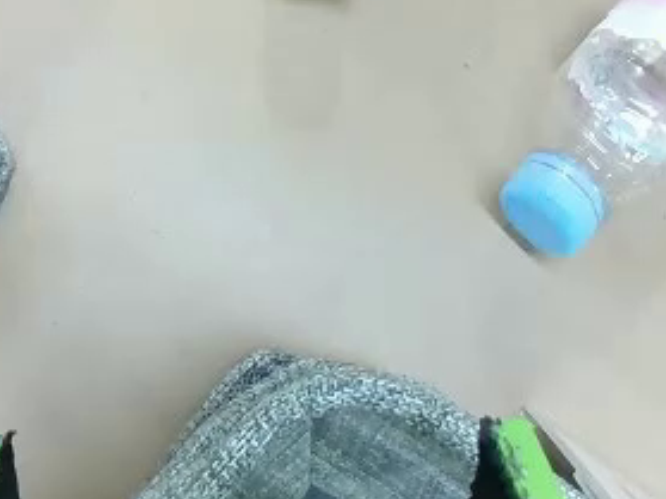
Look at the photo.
depth at the surface at 633,411:
0.301 meters
line length the surface at 476,20 to the surface at 371,354:
0.124 meters
the surface at 371,354 distance from lens:
0.277 meters
sensor-to-surface at 163,268 distance:
0.262 meters
point-to-point distance the surface at 633,411–the surface at 652,325:
0.033 meters
range to the surface at 244,158:
0.272 meters
3D distance between the surface at 187,168 and the surface at 244,158:
0.019 meters
the surface at 476,20 depth (from camera):
0.299 meters
